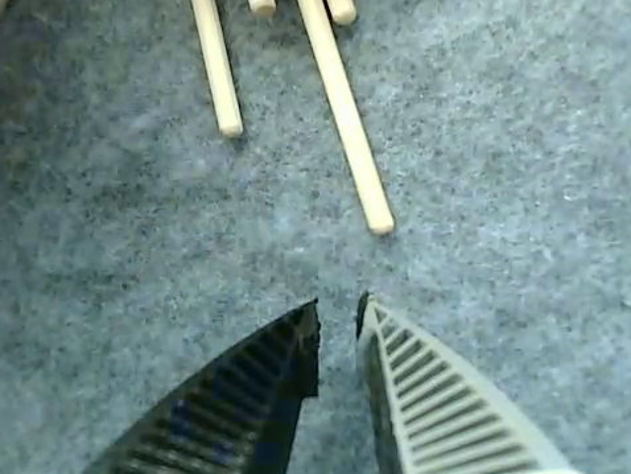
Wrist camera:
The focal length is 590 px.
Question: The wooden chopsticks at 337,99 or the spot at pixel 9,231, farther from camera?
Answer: That would be the spot at pixel 9,231.

